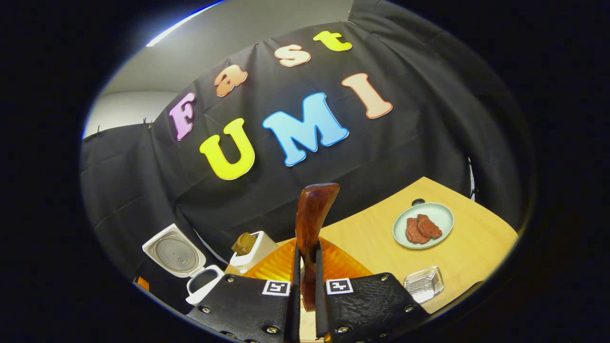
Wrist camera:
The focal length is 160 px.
> Report the depth value at the point at x=394, y=263.
12.5 inches
> Estimate the distance between the camera and the point at x=336, y=60.
26.9 inches
> Along the viewing direction, how far away is the point at x=364, y=91?
27.4 inches
